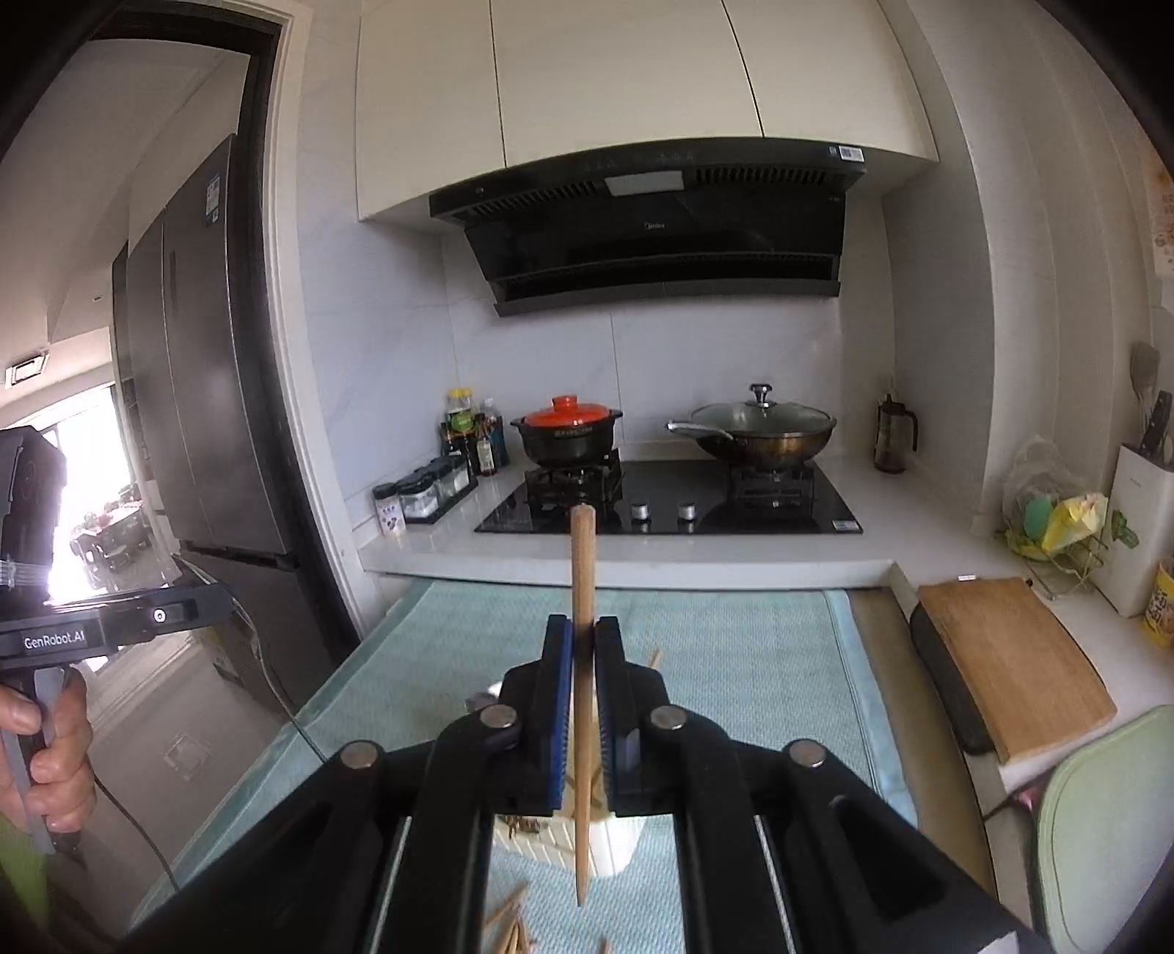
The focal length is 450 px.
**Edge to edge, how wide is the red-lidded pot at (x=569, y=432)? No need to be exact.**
20 cm.

